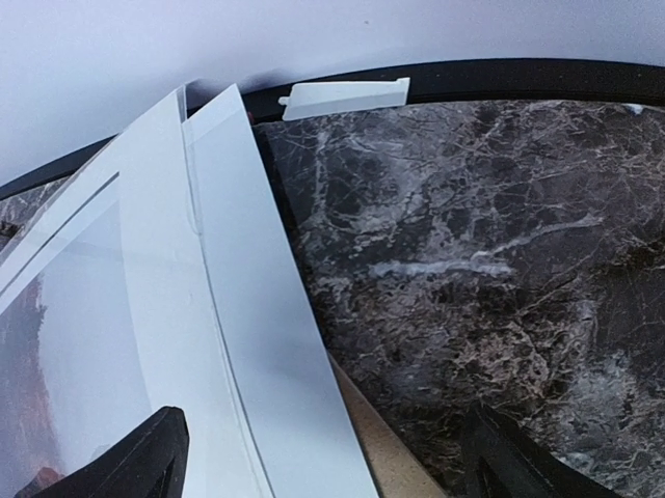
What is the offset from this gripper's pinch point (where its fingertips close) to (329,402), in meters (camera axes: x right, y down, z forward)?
(0.002, -0.002, 0.015)

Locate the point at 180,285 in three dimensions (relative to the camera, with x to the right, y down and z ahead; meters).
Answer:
(-0.060, 0.015, 0.140)

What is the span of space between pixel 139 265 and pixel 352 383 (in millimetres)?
111

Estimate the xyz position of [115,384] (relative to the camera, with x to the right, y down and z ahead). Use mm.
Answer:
(-101, 66, 145)

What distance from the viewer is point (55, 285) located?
184 millimetres

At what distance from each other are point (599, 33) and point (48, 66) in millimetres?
272

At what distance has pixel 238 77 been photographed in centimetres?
16.2

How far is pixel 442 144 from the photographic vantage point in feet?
0.391

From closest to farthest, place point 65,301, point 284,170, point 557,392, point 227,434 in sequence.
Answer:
point 557,392 < point 227,434 < point 284,170 < point 65,301

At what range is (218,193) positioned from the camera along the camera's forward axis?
5.60 inches

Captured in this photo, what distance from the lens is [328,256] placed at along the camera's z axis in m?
0.126

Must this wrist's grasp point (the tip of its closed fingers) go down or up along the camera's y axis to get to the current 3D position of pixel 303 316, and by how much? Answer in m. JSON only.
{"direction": "up", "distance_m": 0.029}

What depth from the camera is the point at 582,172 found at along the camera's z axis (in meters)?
0.098

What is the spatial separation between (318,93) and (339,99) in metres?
0.012

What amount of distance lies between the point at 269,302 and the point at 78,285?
132 mm

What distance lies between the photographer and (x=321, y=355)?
0.371ft

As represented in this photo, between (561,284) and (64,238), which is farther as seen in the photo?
(64,238)

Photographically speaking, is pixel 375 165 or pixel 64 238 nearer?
pixel 375 165

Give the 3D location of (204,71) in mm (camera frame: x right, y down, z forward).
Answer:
(-60, -90, 157)

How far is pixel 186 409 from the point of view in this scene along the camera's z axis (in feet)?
0.419

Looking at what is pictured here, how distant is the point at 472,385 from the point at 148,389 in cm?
13.2

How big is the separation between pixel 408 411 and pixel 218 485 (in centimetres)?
8.1

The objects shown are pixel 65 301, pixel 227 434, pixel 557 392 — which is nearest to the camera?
pixel 557 392

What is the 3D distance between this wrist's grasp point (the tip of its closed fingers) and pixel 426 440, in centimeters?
3.4

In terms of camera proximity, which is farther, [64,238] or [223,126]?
[64,238]

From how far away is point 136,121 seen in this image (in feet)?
0.595

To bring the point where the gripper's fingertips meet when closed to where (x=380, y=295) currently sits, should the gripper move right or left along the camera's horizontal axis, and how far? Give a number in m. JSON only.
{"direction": "right", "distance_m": 0.019}
